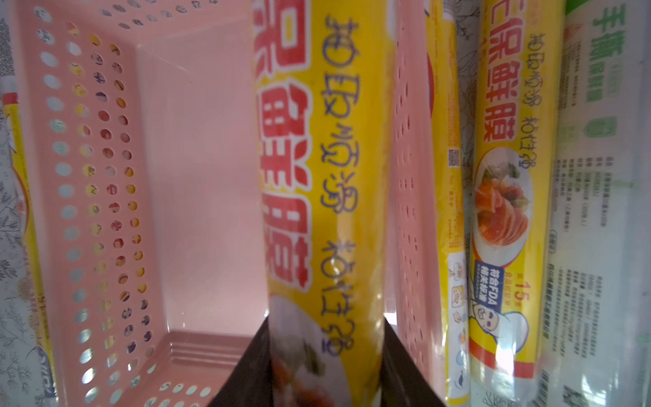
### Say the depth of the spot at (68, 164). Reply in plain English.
It's roughly 0.176m from the lens.

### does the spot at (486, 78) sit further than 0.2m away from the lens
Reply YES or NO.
NO

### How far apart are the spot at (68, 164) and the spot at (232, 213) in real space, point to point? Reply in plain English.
~0.124m

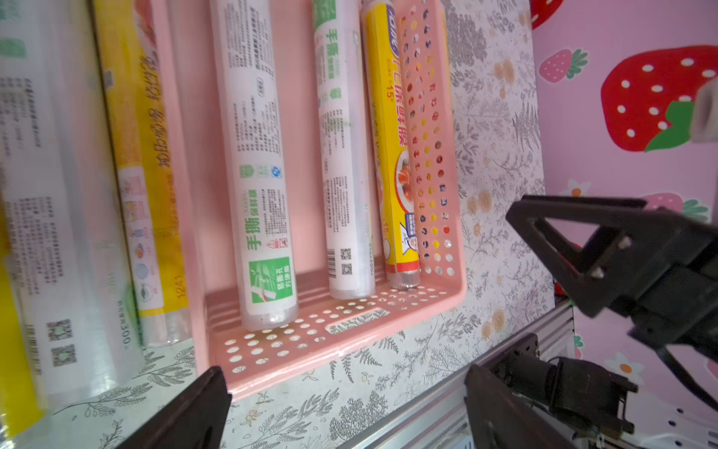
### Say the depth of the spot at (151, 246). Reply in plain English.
It's roughly 0.167m from the lens.

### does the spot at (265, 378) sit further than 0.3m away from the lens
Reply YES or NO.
NO

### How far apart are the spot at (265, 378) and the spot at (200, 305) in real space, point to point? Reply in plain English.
~0.060m

